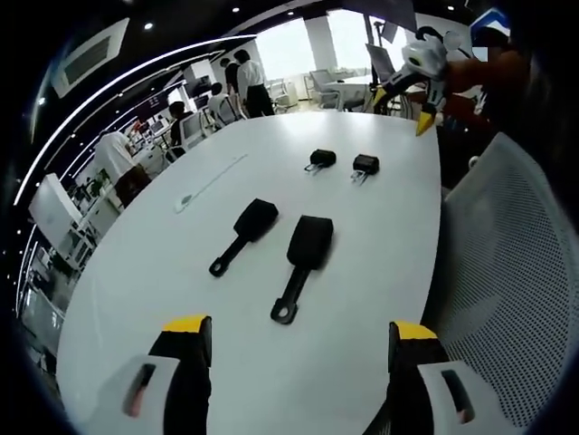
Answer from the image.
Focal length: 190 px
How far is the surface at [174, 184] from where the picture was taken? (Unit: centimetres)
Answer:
59.1
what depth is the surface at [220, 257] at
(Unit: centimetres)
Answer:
29.9
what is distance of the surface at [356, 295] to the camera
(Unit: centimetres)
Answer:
22.1
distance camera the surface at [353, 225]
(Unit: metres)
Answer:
0.294
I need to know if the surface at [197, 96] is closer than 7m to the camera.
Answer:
yep
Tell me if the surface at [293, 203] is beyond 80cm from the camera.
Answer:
nope
